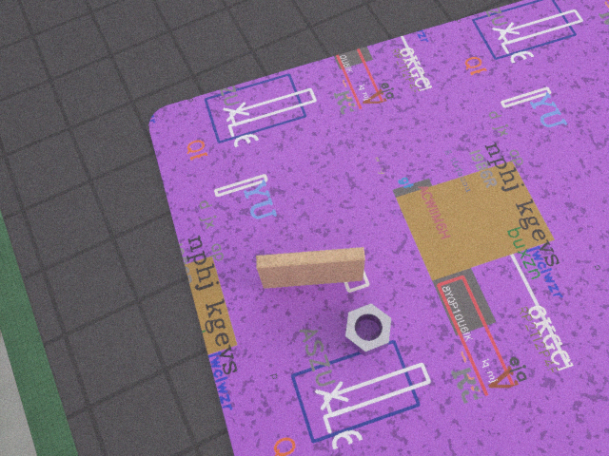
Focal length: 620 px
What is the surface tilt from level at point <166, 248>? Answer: Around 0°.
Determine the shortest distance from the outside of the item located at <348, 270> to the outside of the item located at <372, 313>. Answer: Around 2 cm.
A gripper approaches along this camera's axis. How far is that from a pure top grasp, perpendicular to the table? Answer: Around 24°.
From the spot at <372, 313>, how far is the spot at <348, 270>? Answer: Around 3 cm.
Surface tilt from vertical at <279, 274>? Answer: Around 0°.
